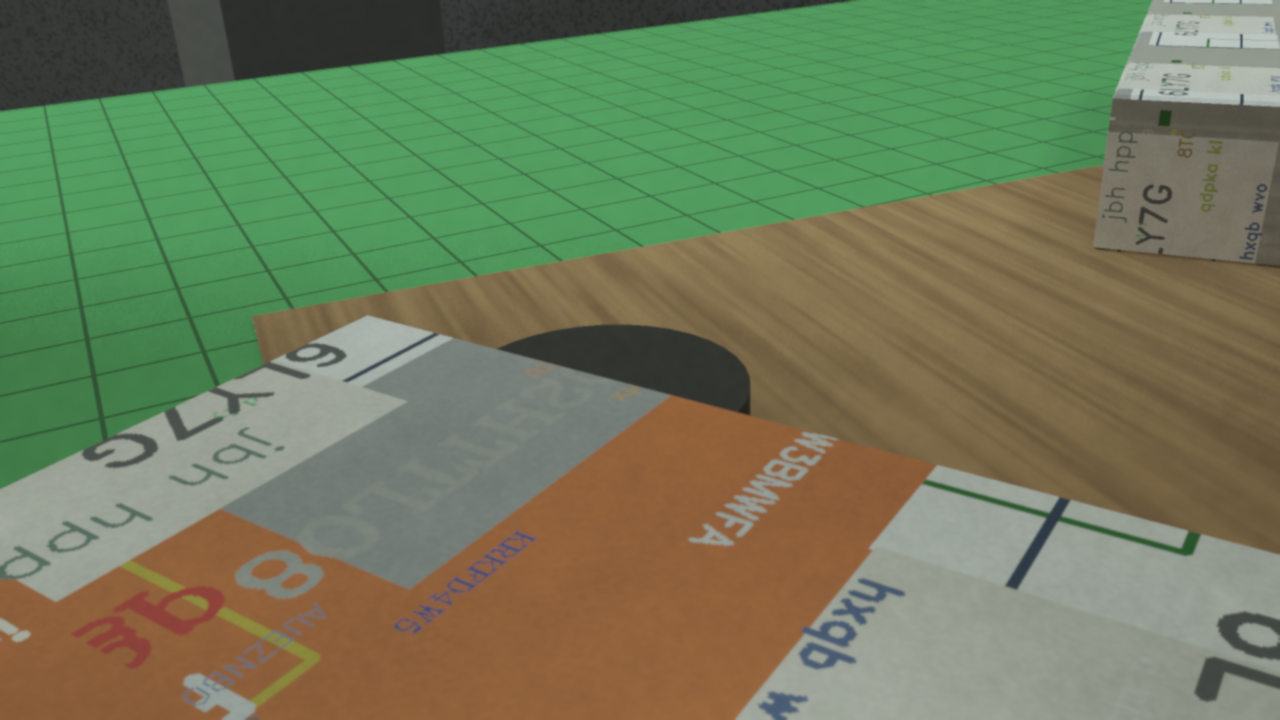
**Is pixel x=694, y=69 nearer to the point the photo was taken from than pixel x=561, y=422?
(A) No (B) Yes**
(A)

**Is pixel x=286, y=466 nearer to the point the photo was taken from than pixel x=1115, y=657?
(A) Yes (B) No**
(B)

**Tell me the distance from the viewpoint to pixel x=603, y=593.
(A) 161 mm (B) 104 mm**
(B)

**So how far is pixel x=561, y=422 from pixel x=286, y=466?
(A) 7 mm (B) 31 mm (C) 15 mm**
(B)

**Work out how far pixel x=387, y=644 is from the camera's viewpoint.
(A) 375 mm (B) 99 mm (C) 193 mm (D) 51 mm**
(B)

**What's the distance from my viewpoint to pixel x=649, y=594?
(A) 26 mm (B) 104 mm (C) 52 mm**
(B)

